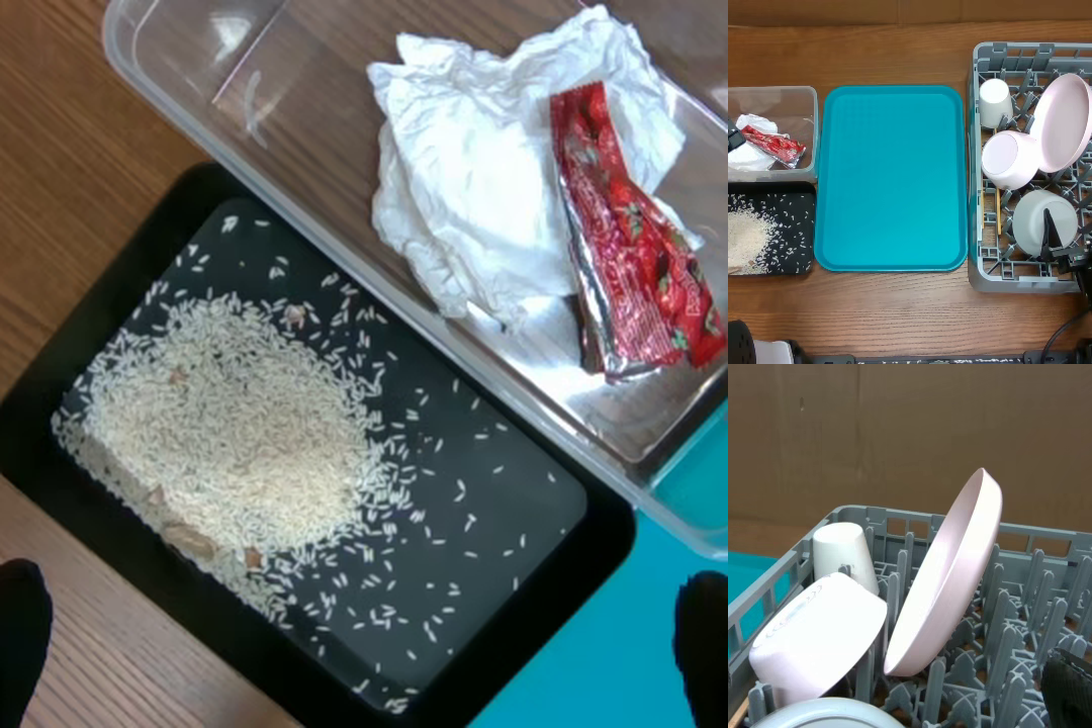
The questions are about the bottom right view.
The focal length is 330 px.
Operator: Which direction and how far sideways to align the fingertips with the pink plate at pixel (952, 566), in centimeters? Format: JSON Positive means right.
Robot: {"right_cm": 3.8}
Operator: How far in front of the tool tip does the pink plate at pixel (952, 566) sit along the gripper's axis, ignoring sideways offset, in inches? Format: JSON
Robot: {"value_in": 3.6}
